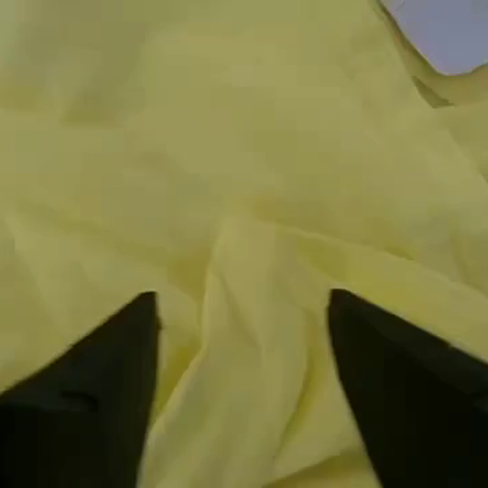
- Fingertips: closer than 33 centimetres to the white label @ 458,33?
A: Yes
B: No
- A
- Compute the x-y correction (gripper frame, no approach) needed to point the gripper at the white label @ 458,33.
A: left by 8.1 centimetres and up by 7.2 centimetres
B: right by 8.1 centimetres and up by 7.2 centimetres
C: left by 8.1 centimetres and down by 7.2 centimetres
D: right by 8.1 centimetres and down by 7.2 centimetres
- B
